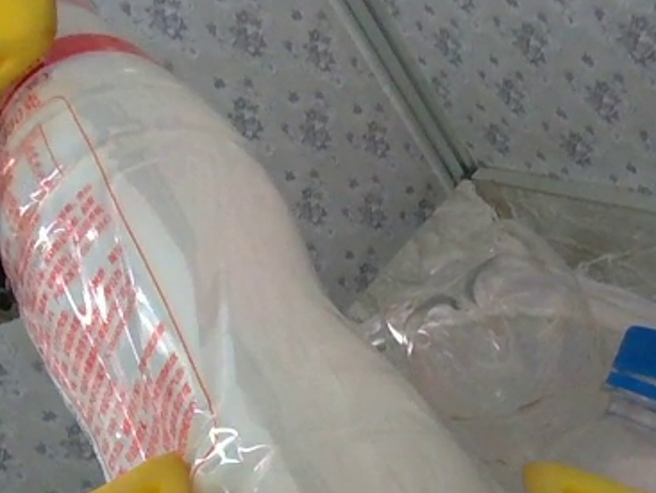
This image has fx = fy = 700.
Prompt: Taking the spot at (x=159, y=431) as the closer one, how much farther is the spot at (x=208, y=65) in mm? Spell it out.
Response: Six hundred twelve millimetres

Prompt: Depth estimate for the spot at (x=186, y=109), please. (Unit: mm) Spell it out.
Response: One hundred twenty-eight millimetres

Prompt: The spot at (x=163, y=418) — depth in mm? Spell it out.
Response: Ninety-seven millimetres

Prompt: What depth does the camera see the spot at (x=49, y=179) at in mm? Spell it out.
Response: One hundred twenty-four millimetres

Prompt: Estimate how far from the lens the spot at (x=109, y=90) is. (Unit: mm) Spell it out.
Response: One hundred thirty-one millimetres

Prompt: What's the depth of the spot at (x=522, y=215) in this frame in mm? Spell it out.
Response: Seven hundred forty-three millimetres

Prompt: How far apart, point to point, are the spot at (x=163, y=418) and the spot at (x=159, y=431) in mm? Spell it out.
Response: Two millimetres

